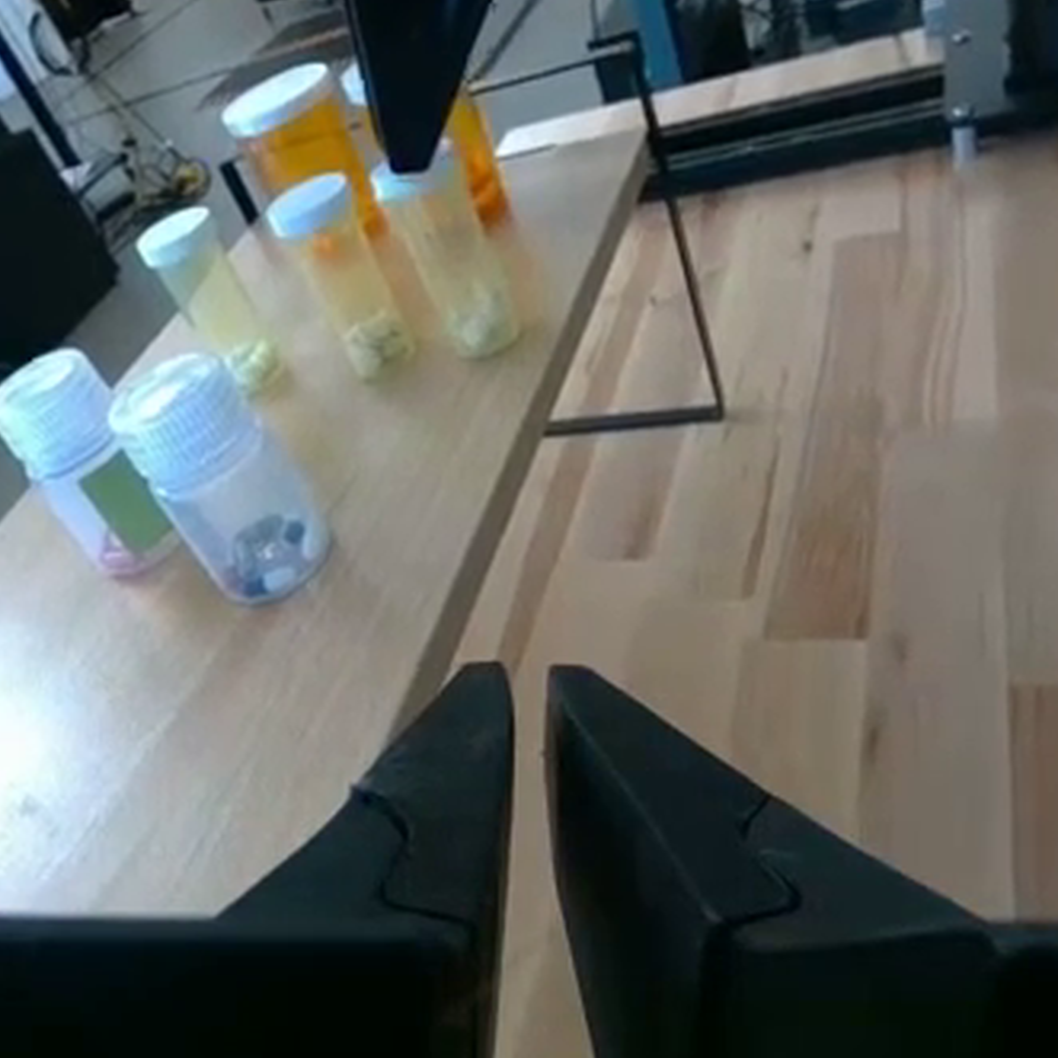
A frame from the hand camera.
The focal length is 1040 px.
the white ribbed cap located at (46, 404), width
Give it in millimeters.
=> 31 millimetres
Range to the white ribbed cap located at (46, 404)? Give it in millimeters.
=> 278 millimetres
